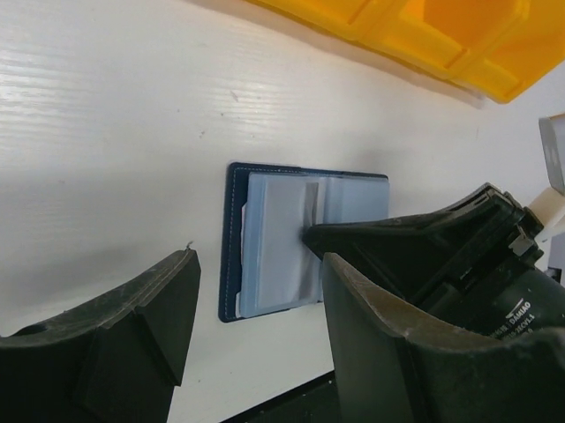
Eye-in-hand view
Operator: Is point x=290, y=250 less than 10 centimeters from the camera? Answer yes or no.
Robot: no
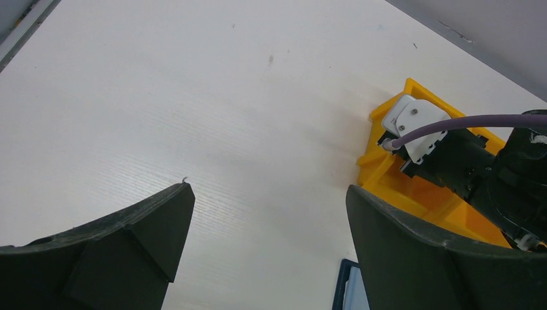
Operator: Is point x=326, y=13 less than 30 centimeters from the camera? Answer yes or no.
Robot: no
